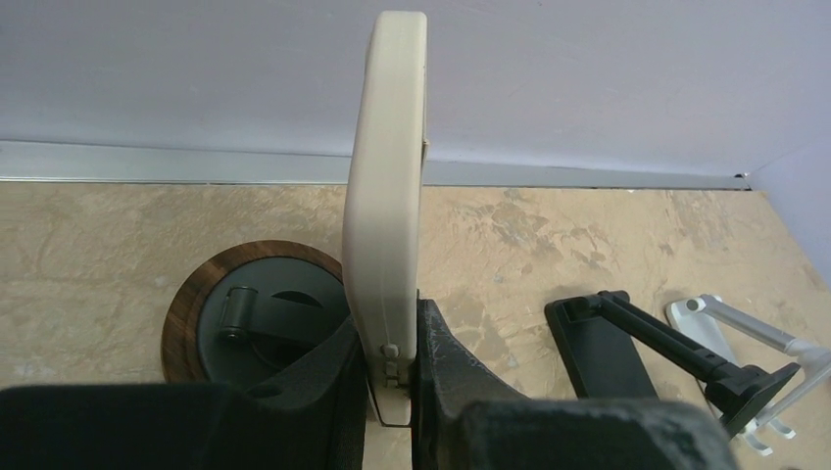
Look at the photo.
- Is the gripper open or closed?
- Closed around an object
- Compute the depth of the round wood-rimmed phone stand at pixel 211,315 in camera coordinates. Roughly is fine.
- Roughly 16 centimeters.
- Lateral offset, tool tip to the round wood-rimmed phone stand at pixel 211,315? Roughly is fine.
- Left: 7 centimeters.
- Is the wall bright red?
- No, the wall is a pale greyish lavender.
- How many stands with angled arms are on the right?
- There are two stands with angled arms on the right.
